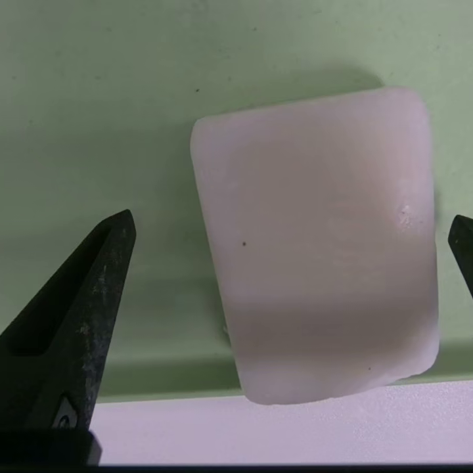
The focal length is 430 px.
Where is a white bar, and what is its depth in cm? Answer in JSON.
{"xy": [318, 243], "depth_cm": 10.8}
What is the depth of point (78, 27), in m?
0.117
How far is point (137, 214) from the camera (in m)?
0.133
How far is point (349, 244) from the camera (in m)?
0.109
